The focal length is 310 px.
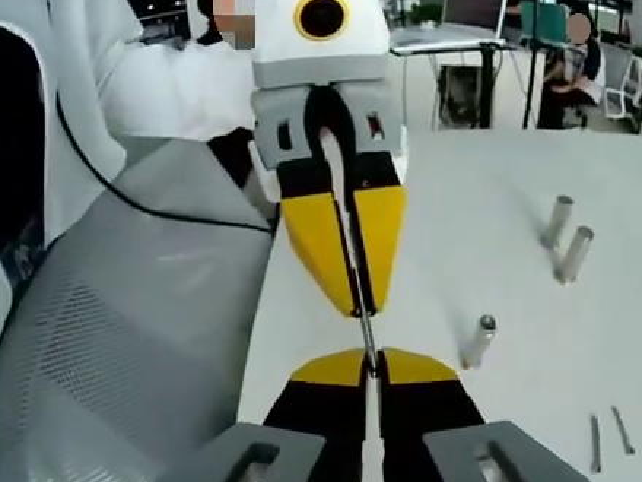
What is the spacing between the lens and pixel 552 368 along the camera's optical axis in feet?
0.63

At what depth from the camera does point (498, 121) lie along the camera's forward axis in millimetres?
1811

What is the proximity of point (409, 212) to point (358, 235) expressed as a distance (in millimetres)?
284

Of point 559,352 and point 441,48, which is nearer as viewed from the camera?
point 559,352

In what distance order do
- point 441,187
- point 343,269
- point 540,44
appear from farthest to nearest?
1. point 540,44
2. point 441,187
3. point 343,269

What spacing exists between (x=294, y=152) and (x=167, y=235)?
7.77 inches

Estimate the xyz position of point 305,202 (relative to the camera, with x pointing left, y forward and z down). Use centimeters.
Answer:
(0.6, 11.7, -1.5)

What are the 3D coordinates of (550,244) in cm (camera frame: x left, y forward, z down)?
(-26.0, 28.2, 1.0)

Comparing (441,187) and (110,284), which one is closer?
(110,284)

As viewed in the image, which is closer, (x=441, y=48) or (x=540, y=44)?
(x=441, y=48)

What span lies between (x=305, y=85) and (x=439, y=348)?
224 millimetres

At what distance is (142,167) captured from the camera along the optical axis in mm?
255

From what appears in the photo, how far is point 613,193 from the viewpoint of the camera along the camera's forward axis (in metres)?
0.33

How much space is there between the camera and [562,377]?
0.594 feet

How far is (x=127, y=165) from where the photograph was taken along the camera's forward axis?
24.2 cm

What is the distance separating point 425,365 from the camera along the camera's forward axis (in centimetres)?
9.2

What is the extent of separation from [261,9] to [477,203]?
35.0 centimetres

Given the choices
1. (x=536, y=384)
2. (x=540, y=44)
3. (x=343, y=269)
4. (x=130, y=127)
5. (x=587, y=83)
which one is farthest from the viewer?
(x=587, y=83)

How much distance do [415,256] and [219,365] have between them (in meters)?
0.23

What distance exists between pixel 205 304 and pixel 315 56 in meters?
0.25

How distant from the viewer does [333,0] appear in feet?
0.37

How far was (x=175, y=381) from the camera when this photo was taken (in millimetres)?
234

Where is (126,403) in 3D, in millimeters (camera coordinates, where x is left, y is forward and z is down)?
(154, 180, 129)
